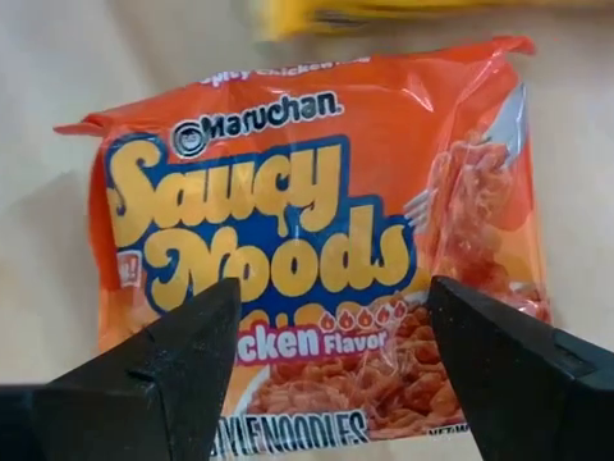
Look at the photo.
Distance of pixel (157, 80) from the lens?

~154 millimetres.

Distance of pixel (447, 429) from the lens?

~107 millimetres.

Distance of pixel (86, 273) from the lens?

~161 millimetres.

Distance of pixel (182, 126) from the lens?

~116 millimetres.

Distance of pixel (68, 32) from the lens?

~158 millimetres.

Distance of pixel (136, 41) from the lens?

~154 millimetres.

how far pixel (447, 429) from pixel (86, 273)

~137 millimetres.

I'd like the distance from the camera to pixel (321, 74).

~112 millimetres.

